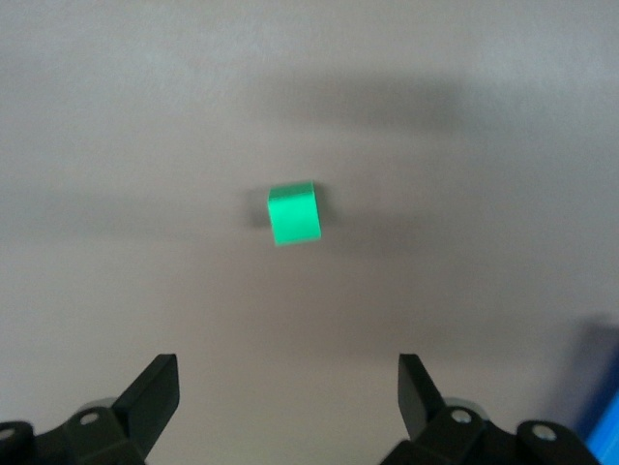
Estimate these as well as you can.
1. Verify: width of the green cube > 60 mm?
no
